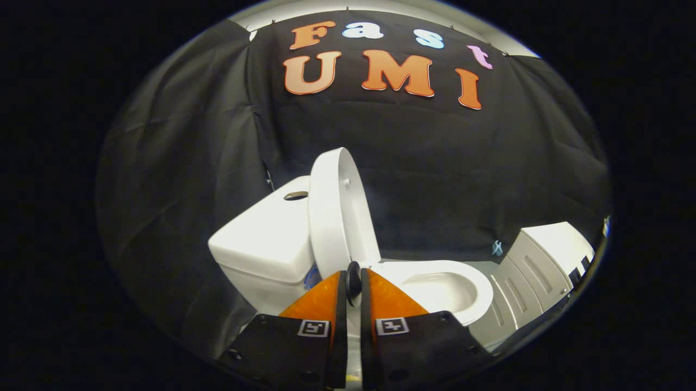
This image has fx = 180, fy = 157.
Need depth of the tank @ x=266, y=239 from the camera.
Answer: 17.7 cm
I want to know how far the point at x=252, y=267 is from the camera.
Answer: 15.9 cm
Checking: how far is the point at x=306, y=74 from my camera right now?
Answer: 71.2 cm
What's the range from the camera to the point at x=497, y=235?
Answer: 103.9 cm
